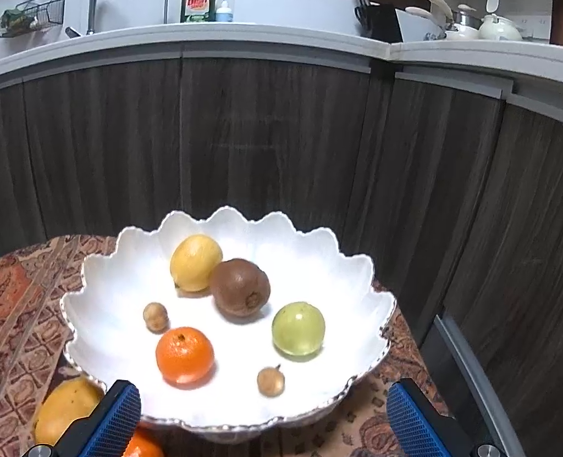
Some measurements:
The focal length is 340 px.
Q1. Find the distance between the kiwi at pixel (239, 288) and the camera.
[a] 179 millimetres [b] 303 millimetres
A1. [b] 303 millimetres

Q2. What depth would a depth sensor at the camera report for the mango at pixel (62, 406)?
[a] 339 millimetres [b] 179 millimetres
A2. [b] 179 millimetres

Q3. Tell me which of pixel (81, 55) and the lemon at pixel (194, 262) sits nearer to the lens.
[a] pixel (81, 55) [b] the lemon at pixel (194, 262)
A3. [b] the lemon at pixel (194, 262)

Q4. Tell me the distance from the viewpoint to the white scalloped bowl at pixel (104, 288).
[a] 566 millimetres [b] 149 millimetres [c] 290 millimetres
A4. [c] 290 millimetres

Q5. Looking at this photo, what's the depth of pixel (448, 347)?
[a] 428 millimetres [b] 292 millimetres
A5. [a] 428 millimetres

